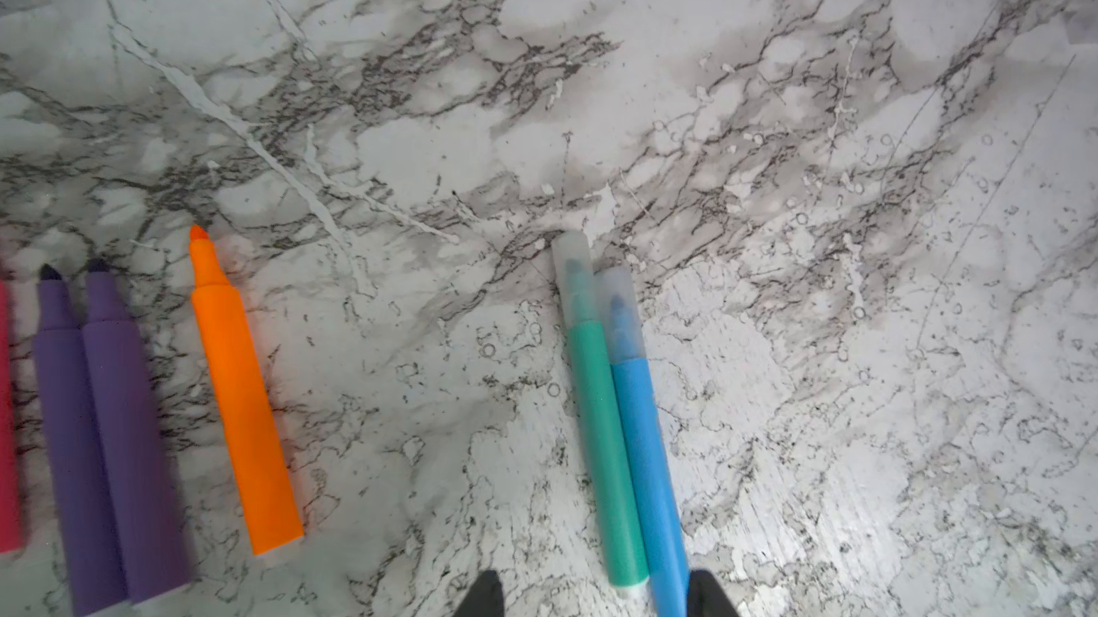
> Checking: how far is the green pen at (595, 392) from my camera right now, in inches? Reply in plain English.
The distance from the camera to the green pen at (595, 392) is 7.3in.
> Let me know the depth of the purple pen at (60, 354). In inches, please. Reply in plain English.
Seen from the camera, the purple pen at (60, 354) lies at a depth of 6.7in.
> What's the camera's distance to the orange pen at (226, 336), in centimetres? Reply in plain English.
From where the picture was taken, the orange pen at (226, 336) is about 17.5cm away.
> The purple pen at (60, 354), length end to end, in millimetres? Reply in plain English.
Measured along its longest side, the purple pen at (60, 354) is about 118mm.
